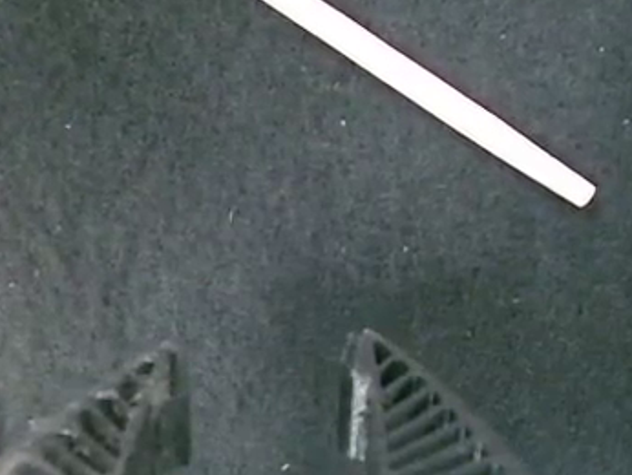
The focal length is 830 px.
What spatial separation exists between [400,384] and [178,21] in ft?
0.273

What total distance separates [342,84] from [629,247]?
63 millimetres

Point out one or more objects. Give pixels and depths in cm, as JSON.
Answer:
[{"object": "single slanted chopstick", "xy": [294, 10], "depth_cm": 16.2}]

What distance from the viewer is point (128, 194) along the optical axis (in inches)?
6.22

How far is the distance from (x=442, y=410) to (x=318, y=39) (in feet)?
0.258

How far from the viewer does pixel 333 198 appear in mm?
161

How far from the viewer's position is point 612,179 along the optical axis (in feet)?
0.539

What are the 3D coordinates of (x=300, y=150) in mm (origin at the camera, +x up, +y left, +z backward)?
(17, 3, -161)

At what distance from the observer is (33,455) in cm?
10.1

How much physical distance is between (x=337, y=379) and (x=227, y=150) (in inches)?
1.92

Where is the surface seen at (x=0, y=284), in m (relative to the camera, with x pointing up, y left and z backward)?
(-0.009, 0.061, -0.156)

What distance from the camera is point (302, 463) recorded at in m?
0.158

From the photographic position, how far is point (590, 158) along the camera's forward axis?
16.4 cm

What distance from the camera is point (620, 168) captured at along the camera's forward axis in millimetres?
165

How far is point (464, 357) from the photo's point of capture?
16.1cm
